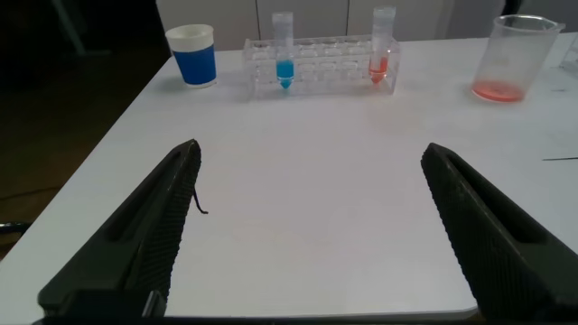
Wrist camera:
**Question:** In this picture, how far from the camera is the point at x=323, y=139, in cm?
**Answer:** Around 38.4 cm.

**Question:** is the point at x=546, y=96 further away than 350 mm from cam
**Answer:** yes

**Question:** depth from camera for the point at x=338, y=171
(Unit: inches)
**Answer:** Estimated at 13.2 in.

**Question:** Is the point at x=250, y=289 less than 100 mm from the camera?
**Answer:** no

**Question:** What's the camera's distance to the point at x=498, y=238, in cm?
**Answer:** Somewhere near 7.5 cm.

